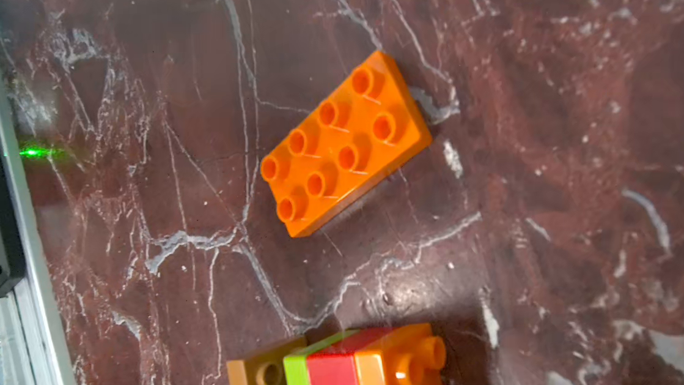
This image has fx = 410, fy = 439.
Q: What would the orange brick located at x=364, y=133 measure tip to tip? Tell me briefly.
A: Estimated 2.4 inches.
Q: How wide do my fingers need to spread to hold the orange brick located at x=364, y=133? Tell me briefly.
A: About 1.3 inches across.
